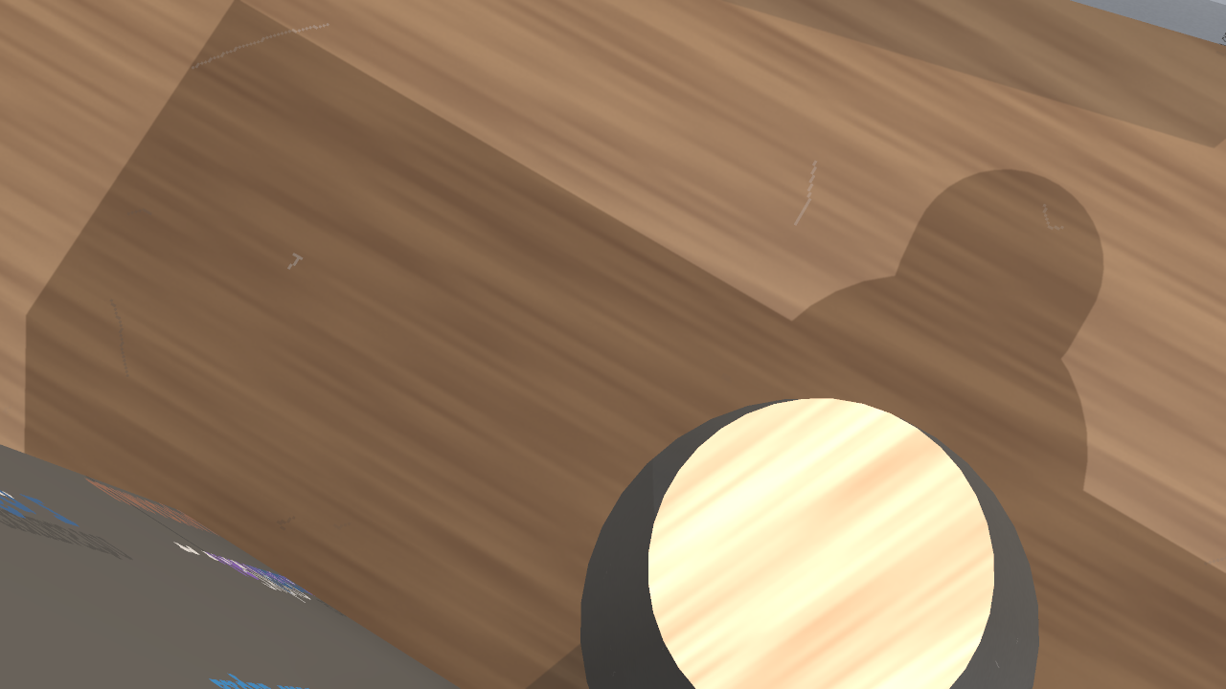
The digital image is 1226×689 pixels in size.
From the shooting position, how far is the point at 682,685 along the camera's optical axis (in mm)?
235

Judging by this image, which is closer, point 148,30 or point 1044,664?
point 1044,664

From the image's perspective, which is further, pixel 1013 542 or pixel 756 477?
pixel 1013 542

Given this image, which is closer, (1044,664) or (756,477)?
(756,477)

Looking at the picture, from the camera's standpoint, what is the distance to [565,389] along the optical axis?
419 mm

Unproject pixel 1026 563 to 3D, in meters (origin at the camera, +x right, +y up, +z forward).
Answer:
(0.054, -0.028, 0.268)

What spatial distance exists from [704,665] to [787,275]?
0.809 ft

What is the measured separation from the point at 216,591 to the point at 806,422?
0.146m

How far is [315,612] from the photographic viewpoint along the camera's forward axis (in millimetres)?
375

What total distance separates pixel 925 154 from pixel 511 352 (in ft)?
0.308

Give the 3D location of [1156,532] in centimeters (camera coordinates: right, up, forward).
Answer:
(10.7, -3.7, 40.5)

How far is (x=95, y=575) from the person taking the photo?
9.32 inches

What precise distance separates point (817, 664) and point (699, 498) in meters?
0.018

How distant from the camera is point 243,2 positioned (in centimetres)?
44.1

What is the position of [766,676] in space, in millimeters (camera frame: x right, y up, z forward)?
(13, -29, 178)

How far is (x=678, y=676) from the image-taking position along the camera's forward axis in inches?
9.24

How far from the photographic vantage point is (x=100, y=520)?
11.90 inches

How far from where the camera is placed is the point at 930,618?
178 millimetres

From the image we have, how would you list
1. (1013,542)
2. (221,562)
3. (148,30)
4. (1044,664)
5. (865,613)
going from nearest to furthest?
(865,613)
(1013,542)
(221,562)
(1044,664)
(148,30)

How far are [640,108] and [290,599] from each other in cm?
12.8

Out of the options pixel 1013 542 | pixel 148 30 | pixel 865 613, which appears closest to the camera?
pixel 865 613

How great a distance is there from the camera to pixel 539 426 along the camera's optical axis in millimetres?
418

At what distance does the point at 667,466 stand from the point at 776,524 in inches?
3.41
